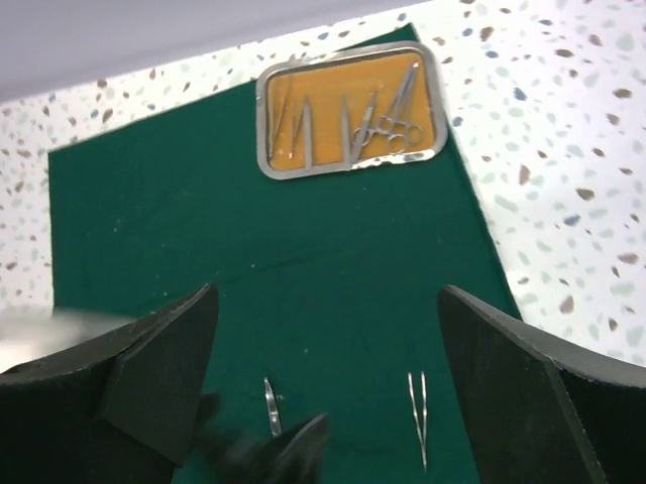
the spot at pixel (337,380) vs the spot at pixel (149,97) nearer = The spot at pixel (337,380)
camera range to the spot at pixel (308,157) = 547 mm
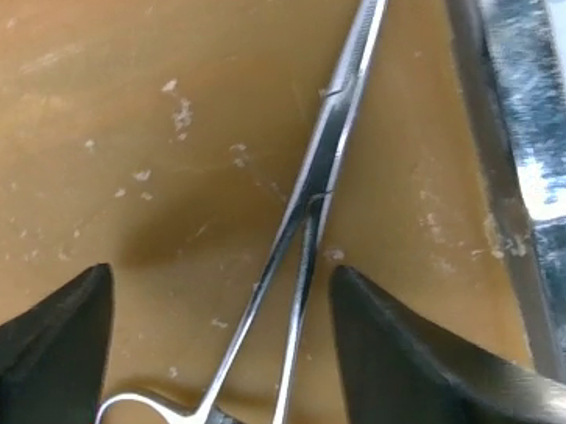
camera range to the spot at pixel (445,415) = 74 mm
